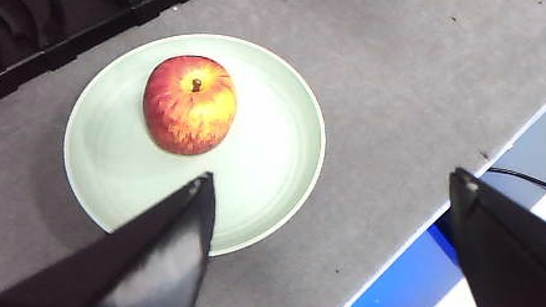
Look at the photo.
> How long is a straight line from the fingertips to the apple?
31.1 centimetres
